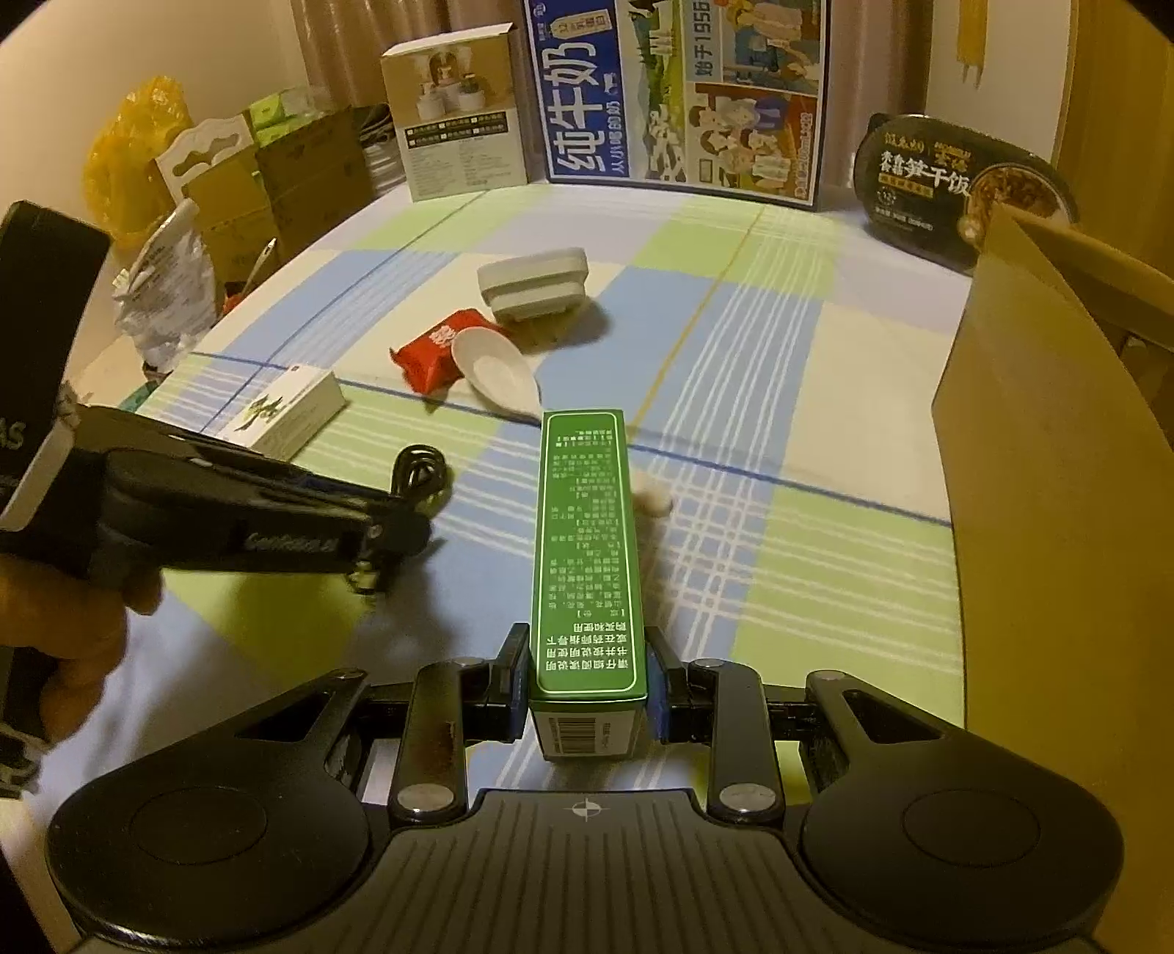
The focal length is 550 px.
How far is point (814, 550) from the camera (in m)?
0.22
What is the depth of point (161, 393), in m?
0.36
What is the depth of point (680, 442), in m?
0.26
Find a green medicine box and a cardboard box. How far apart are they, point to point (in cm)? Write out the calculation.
Green medicine box: at (588, 690), depth ≈ 11.9 cm
Cardboard box: at (1057, 459), depth ≈ 12.4 cm
Offset across the image ≈ 15.6 cm
Depth offset = 12.4 - 11.9 = 0.5 cm
Distance = √(offset across the image² + depth offset²) = √(15.6² + 0.5²) = 15.6 cm
